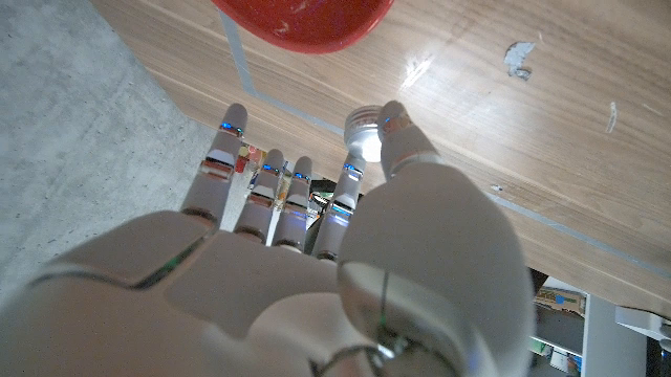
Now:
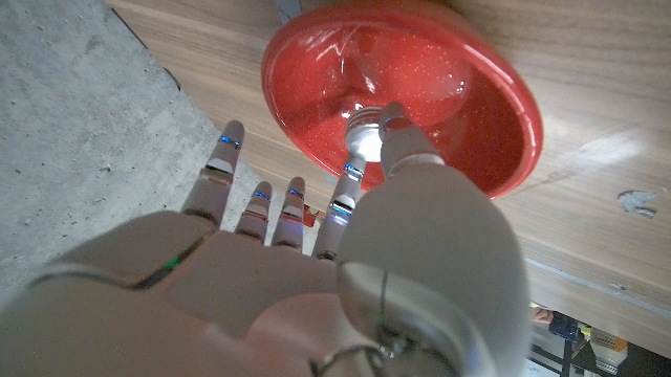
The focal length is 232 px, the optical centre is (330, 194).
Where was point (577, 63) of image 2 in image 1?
out of view
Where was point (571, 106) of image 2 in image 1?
out of view
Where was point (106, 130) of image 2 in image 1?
out of view
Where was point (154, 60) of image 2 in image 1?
out of view
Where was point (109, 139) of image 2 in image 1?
out of view
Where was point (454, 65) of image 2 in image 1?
out of view
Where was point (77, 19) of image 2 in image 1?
out of view
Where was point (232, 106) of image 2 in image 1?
out of view
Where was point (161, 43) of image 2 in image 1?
out of view
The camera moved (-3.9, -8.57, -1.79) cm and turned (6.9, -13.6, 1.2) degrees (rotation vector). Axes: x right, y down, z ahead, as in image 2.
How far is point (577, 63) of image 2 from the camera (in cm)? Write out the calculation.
Match in image 1: out of view, so can't triangulate
Depth by eye ≈ 11.4 cm
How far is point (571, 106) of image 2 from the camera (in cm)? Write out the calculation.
Match in image 1: out of view, so can't triangulate
Depth by eye ≈ 13.2 cm
